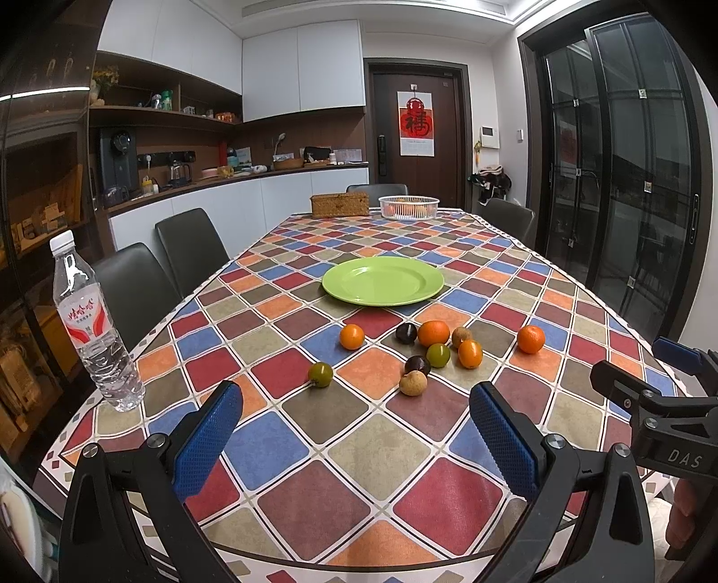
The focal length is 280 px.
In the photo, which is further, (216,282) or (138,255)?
(138,255)

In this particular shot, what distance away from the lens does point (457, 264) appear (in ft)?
1.929

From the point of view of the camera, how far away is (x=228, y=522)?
0.478 feet

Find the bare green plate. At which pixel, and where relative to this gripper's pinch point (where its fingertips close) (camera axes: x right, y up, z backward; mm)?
(383, 281), offset (50, 78, -376)

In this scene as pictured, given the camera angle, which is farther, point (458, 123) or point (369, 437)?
point (458, 123)

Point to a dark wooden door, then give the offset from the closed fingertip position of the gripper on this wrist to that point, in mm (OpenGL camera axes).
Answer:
[448, 150], offset (882, 1513, -2096)

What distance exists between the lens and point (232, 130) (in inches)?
74.37

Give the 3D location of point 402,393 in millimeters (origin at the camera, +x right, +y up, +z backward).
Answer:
(48, -91, -269)

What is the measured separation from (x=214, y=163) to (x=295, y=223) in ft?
4.942

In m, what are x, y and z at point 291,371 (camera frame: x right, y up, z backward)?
(-0.074, -0.077, -0.309)

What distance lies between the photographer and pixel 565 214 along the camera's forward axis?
1445 mm

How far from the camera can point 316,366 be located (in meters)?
0.282

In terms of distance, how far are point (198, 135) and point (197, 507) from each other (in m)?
2.327

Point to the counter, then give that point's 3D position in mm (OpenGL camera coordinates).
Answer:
(359,498), at (3, -147, -173)

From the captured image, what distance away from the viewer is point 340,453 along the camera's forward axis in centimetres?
21.1

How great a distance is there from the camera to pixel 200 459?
6.8 cm

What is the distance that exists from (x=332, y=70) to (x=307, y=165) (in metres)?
0.853

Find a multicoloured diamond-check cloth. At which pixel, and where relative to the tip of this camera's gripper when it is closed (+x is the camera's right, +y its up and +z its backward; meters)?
(341, 453), offset (-0.012, -0.092, -0.081)

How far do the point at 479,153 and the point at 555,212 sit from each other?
0.922 metres

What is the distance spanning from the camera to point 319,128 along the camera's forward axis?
2.019m
